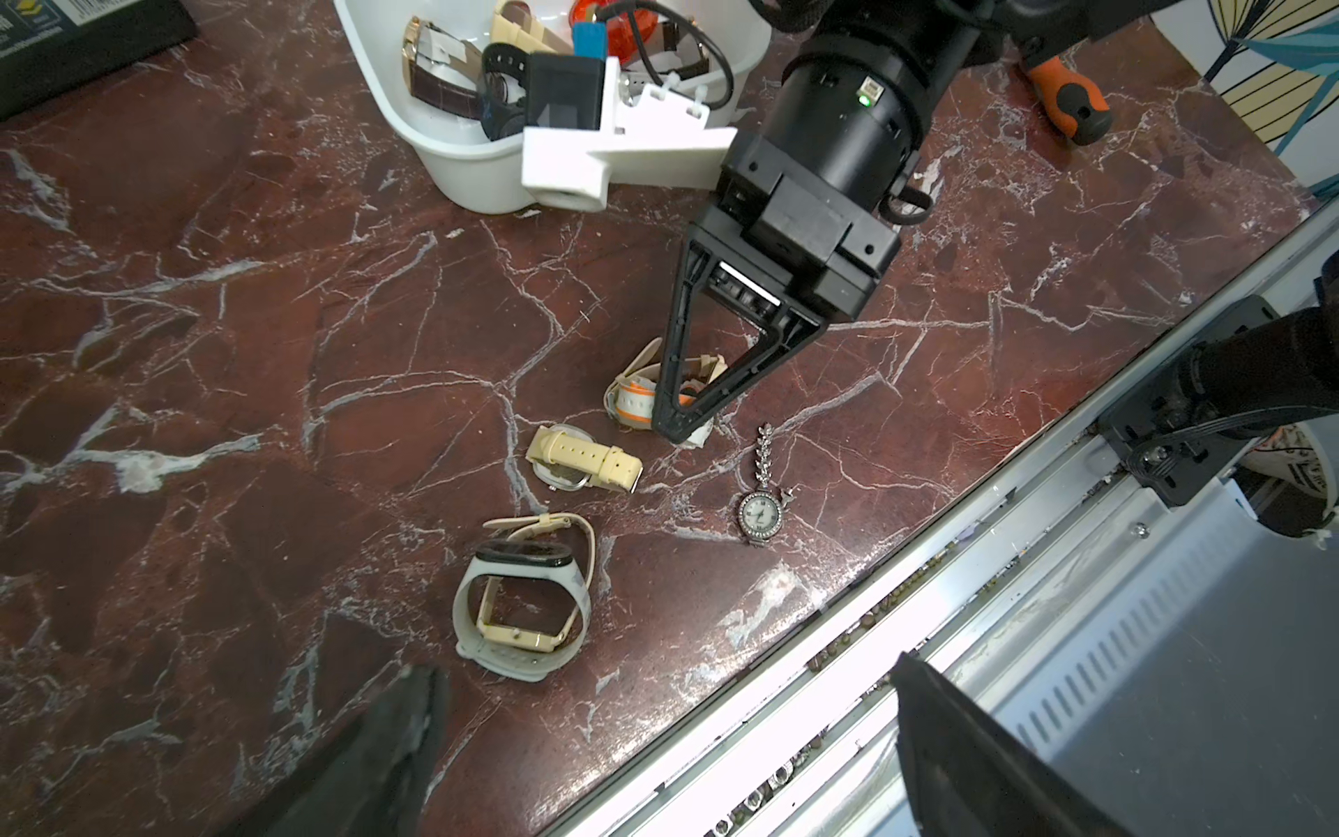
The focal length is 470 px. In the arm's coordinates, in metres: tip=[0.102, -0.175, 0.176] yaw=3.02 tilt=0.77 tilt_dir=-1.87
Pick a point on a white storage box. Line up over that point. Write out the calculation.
White storage box: at (471, 167)
Where the gripper would land: (616, 608)
Error right in the picture ≈ -0.088 m
Error up in the picture ≈ 0.220 m
Picture right, in the arm's axes = (cos(yaw), sin(yaw)) = (cos(3.02), sin(3.02)) = (-0.993, 0.121)
Picture up, in the arm's axes = (-sin(yaw), cos(yaw)) = (-0.121, -0.993)
Move = error right × picture right + error up × picture up = -0.088 × (-0.993, 0.121) + 0.220 × (-0.121, -0.993) = (0.061, -0.229) m
Goal = tip + move = (0.102, -0.175) + (0.061, -0.229) = (0.163, -0.404) m
Distance to move = √(0.061² + (-0.229)²) = 0.237 m
Lined up before the move (within 0.02 m)? 0.237 ≥ 0.02, so no
